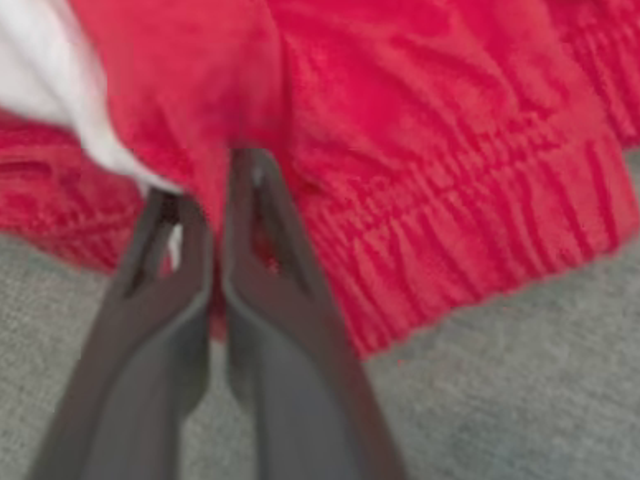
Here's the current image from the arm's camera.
Operator: 7 cm — is the point at <187, 38> closer than that to the camera? (Y/N)
Robot: N
Operator: Depth estimate for the point at <310, 40>, please. Give it in cm.
Robot: 11.8 cm
Operator: Report the depth value at the point at <385, 305>. Give it in cm.
Robot: 11.9 cm
Operator: What distance is the point at <155, 51> from the camera at in cm?
Robot: 10.0 cm
Operator: What's the depth to the point at <315, 78> in cm?
Robot: 11.7 cm
